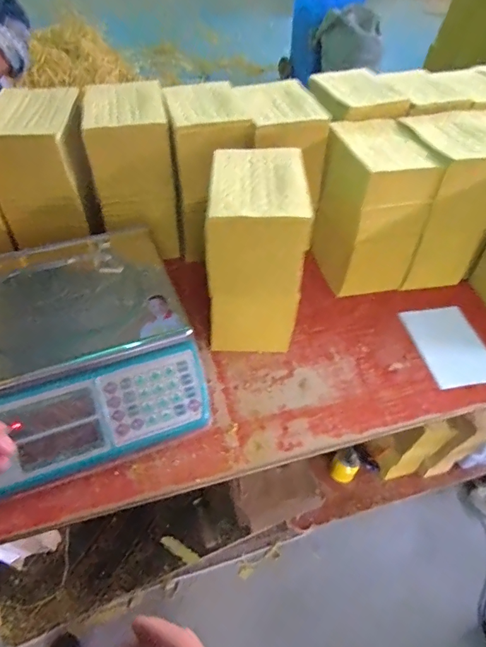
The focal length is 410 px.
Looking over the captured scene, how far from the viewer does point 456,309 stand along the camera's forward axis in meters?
0.689

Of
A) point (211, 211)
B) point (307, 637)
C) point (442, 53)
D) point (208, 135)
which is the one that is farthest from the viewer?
point (442, 53)

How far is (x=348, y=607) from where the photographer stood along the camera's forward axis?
3.830 ft

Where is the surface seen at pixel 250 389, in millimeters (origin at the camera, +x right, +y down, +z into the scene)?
(10, 94, 577)

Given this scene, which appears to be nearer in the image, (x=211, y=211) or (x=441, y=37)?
(x=211, y=211)

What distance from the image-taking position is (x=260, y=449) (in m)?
0.530

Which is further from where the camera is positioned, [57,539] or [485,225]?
[57,539]

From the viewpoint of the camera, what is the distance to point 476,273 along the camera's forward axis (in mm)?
710

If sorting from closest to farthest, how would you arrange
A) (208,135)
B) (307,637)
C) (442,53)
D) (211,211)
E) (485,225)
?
1. (211,211)
2. (208,135)
3. (485,225)
4. (307,637)
5. (442,53)

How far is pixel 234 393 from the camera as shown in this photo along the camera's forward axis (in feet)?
1.867

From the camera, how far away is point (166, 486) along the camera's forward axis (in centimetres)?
49.2

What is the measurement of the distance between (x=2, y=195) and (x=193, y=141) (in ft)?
0.962

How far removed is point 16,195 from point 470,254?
732 mm

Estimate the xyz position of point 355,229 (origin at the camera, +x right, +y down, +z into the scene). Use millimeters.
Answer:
(170, -143, 615)

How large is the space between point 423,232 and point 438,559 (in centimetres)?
107.1

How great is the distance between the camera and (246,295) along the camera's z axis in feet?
1.789

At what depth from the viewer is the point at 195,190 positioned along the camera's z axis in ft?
2.127

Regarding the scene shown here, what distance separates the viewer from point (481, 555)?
1237 mm

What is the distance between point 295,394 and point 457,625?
101.7cm

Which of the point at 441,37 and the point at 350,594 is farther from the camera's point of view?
the point at 441,37

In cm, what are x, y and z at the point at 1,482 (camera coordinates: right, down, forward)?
(-26.1, 17.2, 43.9)

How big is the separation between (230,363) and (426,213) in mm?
378

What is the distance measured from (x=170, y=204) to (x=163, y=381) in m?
0.325
